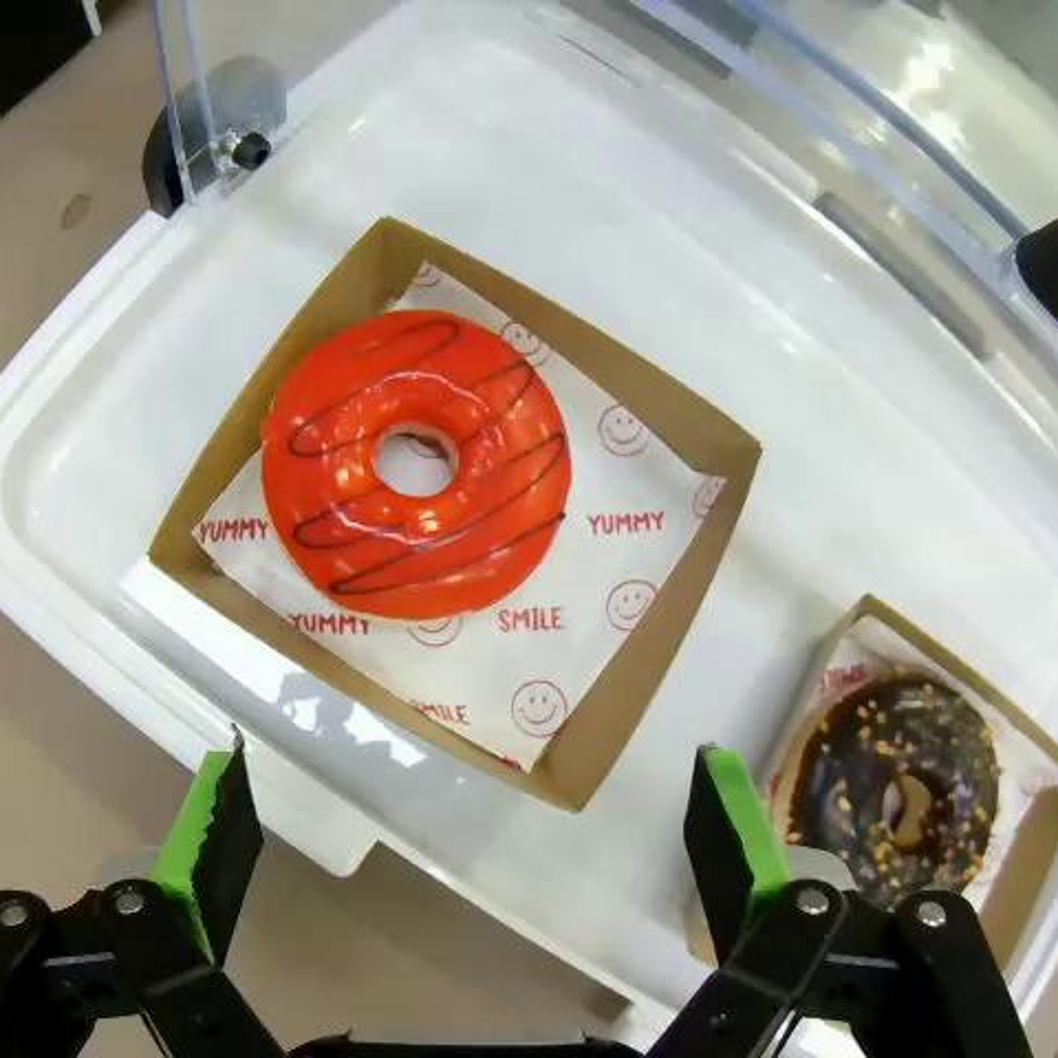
Before I do anything, I need to know how wide the red-glazed donut at (389, 552) is.
a. 5.0cm
b. 8.7cm
Answer: b.
Estimate how far the chocolate donut at (891, 792) lies from the red-glazed donut at (389, 552) in the physical scene.
a. 18.3cm
b. 9.9cm
c. 34.0cm
d. 5.3cm
Answer: a.
